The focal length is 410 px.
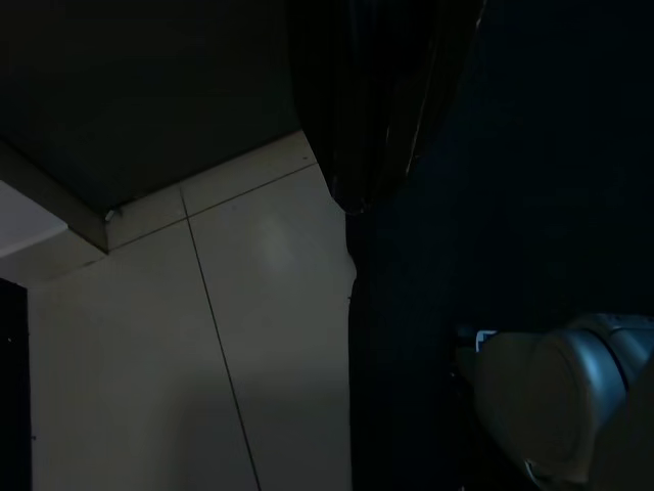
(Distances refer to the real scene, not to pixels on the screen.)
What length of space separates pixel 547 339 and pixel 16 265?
0.816m

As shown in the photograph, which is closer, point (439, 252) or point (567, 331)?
point (567, 331)

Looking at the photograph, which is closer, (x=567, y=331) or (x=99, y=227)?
(x=567, y=331)

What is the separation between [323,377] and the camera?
611 mm

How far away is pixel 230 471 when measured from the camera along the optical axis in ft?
1.912

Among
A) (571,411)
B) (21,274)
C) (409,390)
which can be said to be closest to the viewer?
(571,411)

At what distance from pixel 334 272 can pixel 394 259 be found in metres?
0.102

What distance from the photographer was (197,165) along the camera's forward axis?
0.812 metres

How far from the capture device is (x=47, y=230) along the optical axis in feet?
2.221

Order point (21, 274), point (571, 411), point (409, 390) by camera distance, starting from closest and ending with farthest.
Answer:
point (571, 411) < point (409, 390) < point (21, 274)

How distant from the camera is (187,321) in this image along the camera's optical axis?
27.28 inches

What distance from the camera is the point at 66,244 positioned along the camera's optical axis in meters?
0.711

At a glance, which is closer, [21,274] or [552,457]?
[552,457]

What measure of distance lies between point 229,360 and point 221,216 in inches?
11.01

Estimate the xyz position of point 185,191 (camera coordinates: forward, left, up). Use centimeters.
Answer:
(82.1, 28.9, 12.3)

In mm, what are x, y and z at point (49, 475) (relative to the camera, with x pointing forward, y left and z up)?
(612, 423, -337)

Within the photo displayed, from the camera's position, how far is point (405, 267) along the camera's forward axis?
65.3 centimetres

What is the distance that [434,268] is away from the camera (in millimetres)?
644

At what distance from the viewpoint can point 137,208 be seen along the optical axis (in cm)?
82.0

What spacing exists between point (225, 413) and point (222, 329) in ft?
0.433

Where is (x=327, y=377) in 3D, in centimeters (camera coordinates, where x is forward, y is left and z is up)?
(61.0, 0.1, -18.8)

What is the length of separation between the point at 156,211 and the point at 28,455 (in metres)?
0.454
